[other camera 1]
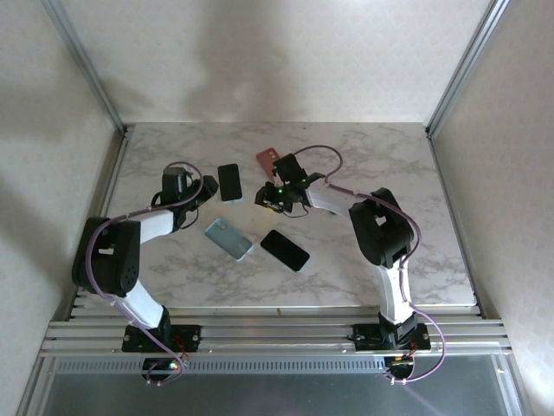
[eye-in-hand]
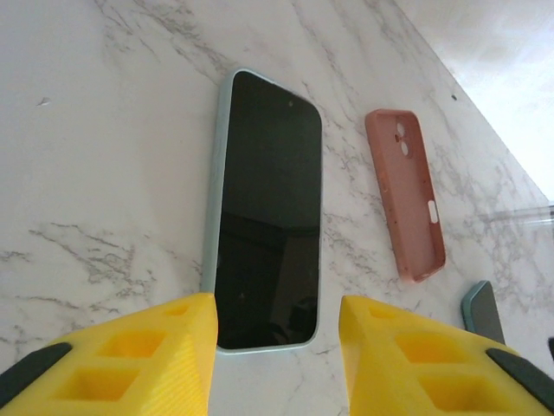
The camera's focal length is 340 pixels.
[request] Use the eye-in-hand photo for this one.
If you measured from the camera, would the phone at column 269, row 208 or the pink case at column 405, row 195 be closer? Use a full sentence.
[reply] Comparing the phone at column 269, row 208 with the pink case at column 405, row 195, the nearer to the camera is the phone.
